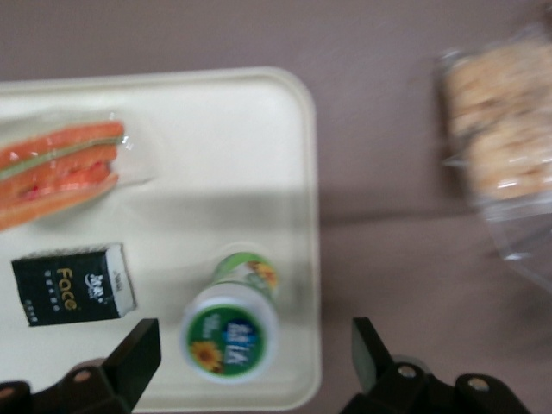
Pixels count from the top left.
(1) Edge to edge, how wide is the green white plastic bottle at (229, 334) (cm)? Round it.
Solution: About 5 cm.
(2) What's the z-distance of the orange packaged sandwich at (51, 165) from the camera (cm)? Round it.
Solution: About 20 cm.
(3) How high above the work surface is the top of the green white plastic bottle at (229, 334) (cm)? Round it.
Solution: About 8 cm.
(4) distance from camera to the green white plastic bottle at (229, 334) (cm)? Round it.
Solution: About 18 cm.
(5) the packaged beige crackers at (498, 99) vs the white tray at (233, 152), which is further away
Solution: The white tray.
